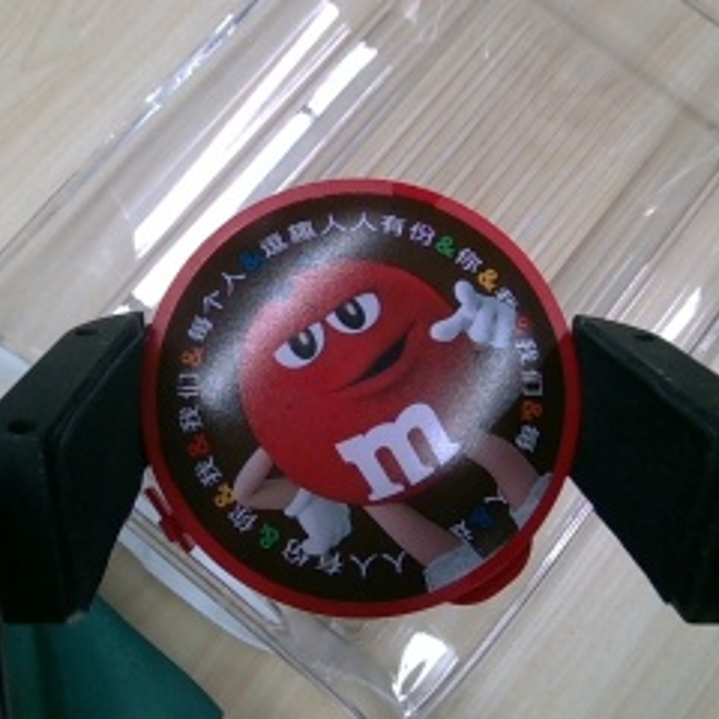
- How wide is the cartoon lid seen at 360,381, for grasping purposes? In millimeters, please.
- I'd say 58 mm.
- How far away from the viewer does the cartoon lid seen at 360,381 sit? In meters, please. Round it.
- 0.08 m.
